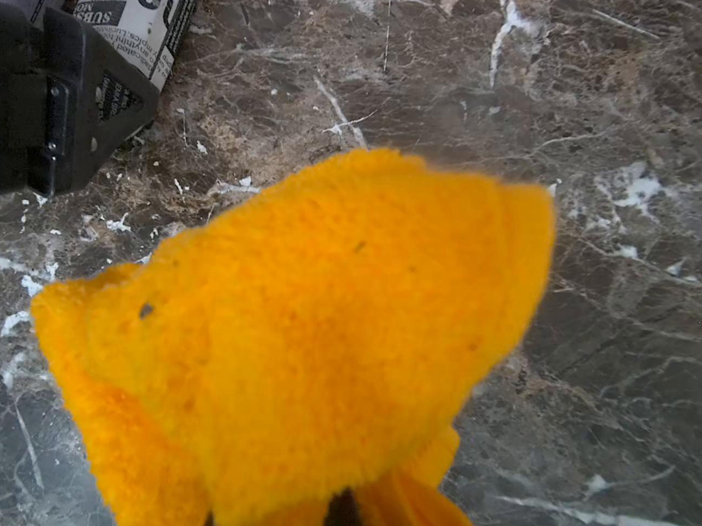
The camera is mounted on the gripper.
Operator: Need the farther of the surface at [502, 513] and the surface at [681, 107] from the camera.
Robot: The surface at [681, 107]
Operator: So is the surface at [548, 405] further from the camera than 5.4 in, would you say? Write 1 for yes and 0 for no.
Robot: 1
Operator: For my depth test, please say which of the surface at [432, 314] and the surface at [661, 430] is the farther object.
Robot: The surface at [661, 430]
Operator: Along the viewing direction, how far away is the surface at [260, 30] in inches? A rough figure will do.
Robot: About 9 in
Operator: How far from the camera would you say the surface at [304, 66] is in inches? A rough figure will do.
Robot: About 9 in
